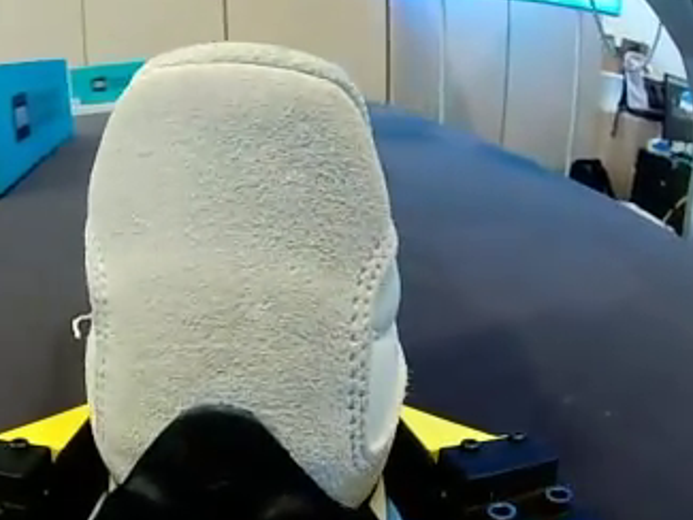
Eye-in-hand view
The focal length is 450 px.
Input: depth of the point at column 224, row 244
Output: ~7.3cm.
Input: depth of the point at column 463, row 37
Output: ~224.1cm.
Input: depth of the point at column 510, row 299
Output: ~24.8cm.
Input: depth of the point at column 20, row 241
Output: ~27.2cm.
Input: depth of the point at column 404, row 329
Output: ~21.7cm.
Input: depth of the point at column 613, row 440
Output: ~15.0cm.
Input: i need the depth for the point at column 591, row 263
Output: ~29.7cm.
